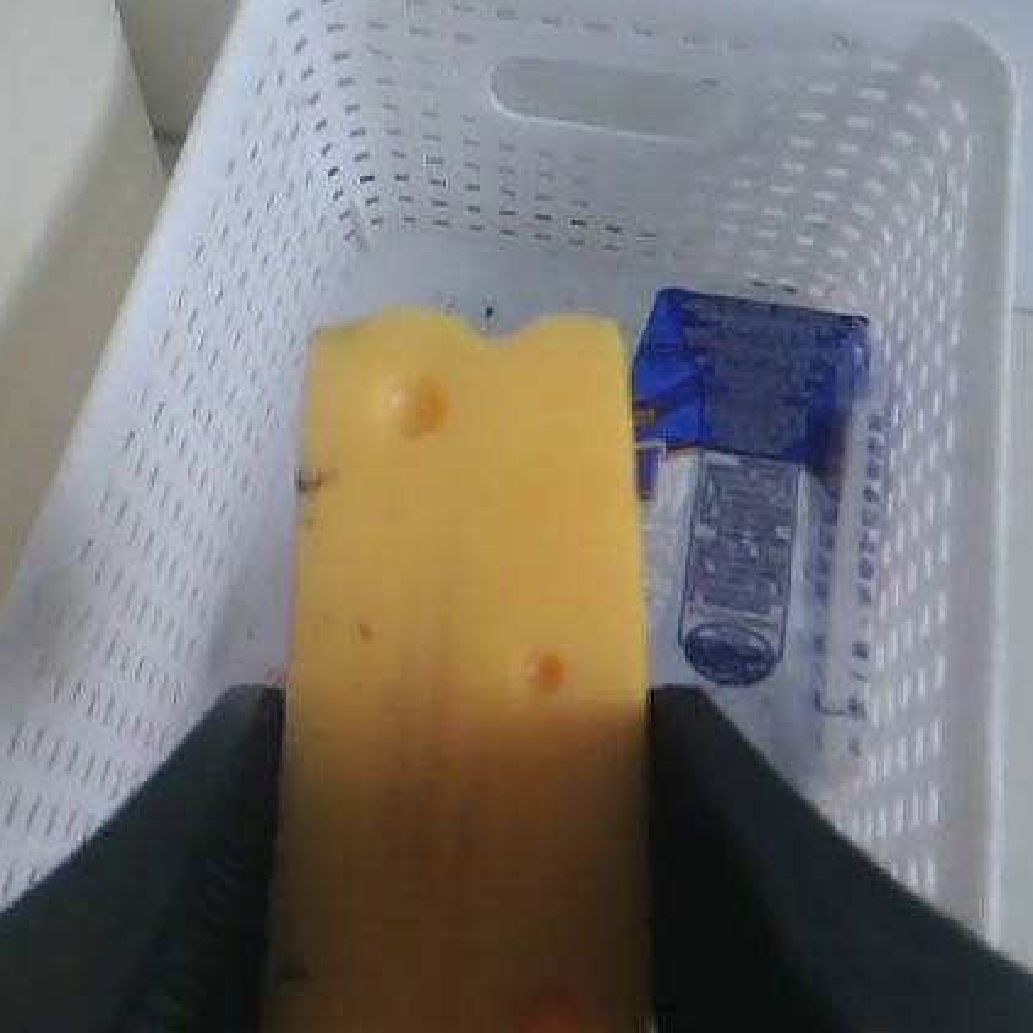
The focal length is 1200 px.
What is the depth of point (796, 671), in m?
0.211
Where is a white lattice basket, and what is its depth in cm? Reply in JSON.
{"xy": [414, 47], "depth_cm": 25.8}
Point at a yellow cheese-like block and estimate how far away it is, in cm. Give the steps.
Location: (461, 637)
Opposite edges: (287, 691), (645, 691)
Apparent size = 645 - 287 = 358 px
Real size ≈ 3.0 cm
Distance = focal length · real size / apparent size = 1200 · 3.0 / 358 = 10.1 cm
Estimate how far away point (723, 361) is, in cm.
23.9
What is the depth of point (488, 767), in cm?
10.0
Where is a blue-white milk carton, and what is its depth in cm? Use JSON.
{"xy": [752, 490], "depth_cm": 22.5}
